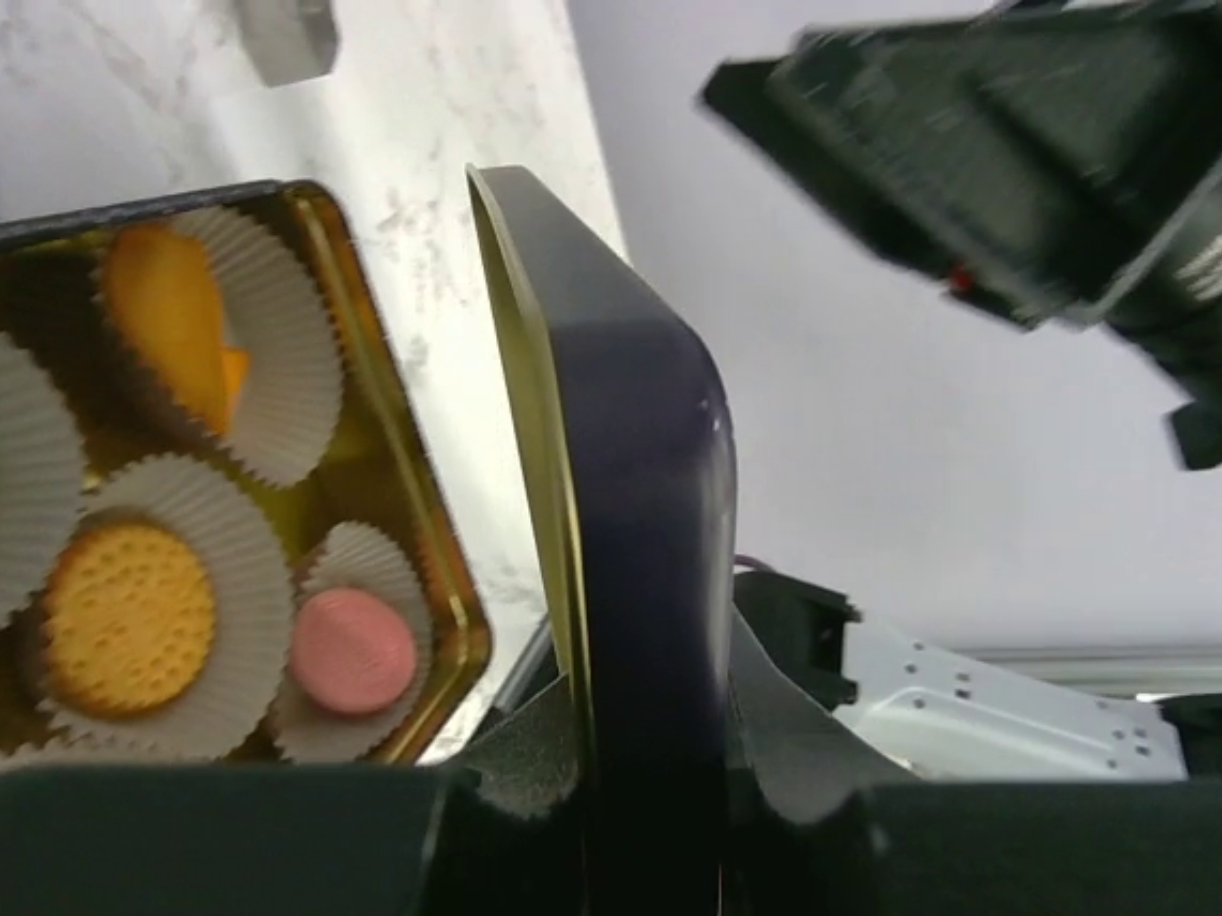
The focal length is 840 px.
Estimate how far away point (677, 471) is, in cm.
6.4
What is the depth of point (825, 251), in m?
0.626
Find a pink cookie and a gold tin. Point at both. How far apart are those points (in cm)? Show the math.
Pink cookie: at (352, 643), depth ≈ 27.4 cm
Gold tin: at (375, 476), depth ≈ 28.0 cm
Difference across the image ≈ 5.5 cm
Depth difference = 28.0 - 27.4 = 0.6 cm
Straight-line distance = √(difference across the image² + depth difference²) = √(5.5² + 0.6²) = 5.5 cm
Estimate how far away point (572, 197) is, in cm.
53.2
